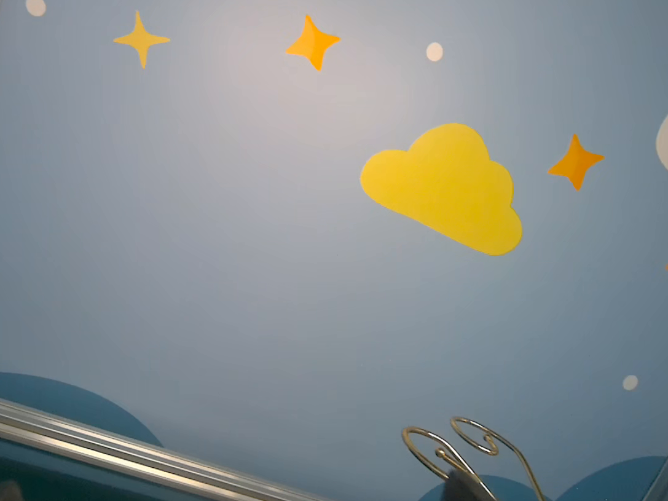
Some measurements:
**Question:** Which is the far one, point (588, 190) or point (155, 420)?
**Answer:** Measured from the camera, the farther of point (588, 190) and point (155, 420) is point (588, 190).

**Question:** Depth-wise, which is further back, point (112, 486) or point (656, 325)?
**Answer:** Of the two, point (112, 486) and point (656, 325), the farther is point (656, 325).

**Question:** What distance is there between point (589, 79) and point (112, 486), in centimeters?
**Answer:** Measured point to point, point (589, 79) and point (112, 486) are 79.7cm apart.

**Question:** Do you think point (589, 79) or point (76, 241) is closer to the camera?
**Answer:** Looking at point (589, 79) and point (76, 241), the camera sits closer to point (76, 241).

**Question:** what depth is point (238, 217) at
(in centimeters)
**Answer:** Seen from the camera, point (238, 217) lies at a depth of 51.2cm.

